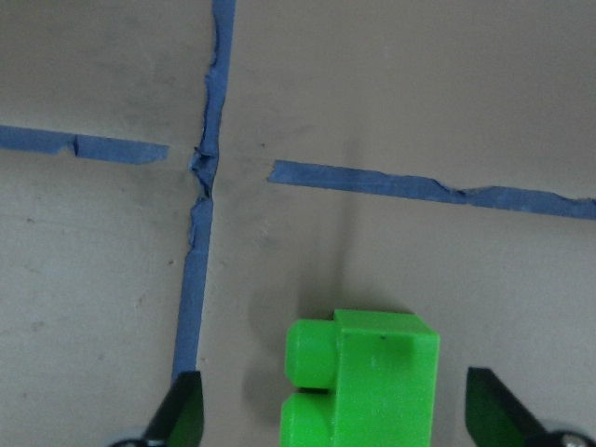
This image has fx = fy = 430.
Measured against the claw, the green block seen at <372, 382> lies right.
